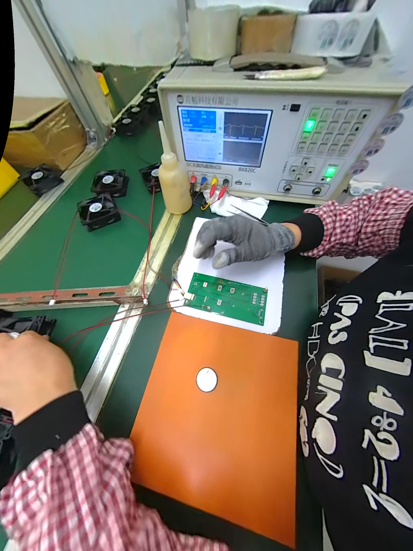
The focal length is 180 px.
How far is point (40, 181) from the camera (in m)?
0.468
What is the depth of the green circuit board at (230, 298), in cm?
30.2
